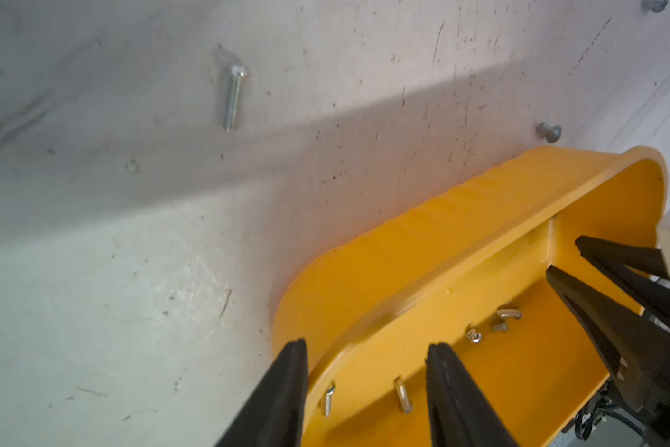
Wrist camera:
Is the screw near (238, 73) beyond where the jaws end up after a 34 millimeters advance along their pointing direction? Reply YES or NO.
YES
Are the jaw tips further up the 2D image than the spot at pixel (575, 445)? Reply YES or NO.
YES
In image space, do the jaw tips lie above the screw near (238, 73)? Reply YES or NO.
NO
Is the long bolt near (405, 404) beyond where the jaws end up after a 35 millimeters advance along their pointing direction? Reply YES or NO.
YES
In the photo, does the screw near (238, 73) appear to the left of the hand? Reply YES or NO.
YES
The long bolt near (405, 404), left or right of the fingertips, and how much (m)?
right 0.022 meters
